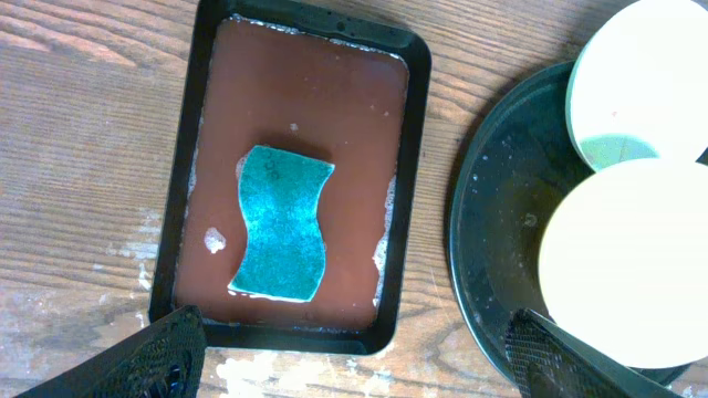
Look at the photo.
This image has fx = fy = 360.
Report the depth value at the green sponge at (283, 177).
A. 0.87 m
B. 0.28 m
C. 0.41 m
D. 0.60 m
B
How far should you strafe to line up with the green sponge at (283, 177)?
A. right 0.06 m
B. left 0.06 m
B
